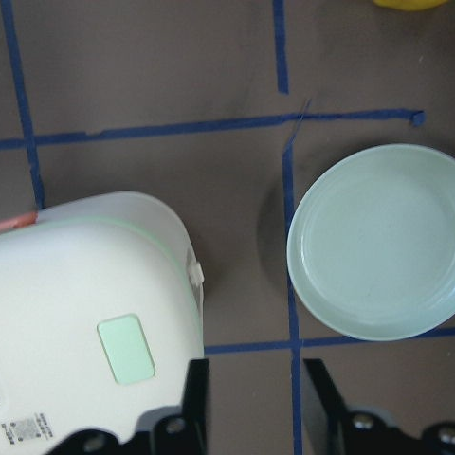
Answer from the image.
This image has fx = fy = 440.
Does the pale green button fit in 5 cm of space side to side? Yes.
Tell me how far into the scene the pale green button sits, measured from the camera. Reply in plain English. From where the picture was taken, the pale green button is about 26 cm away.
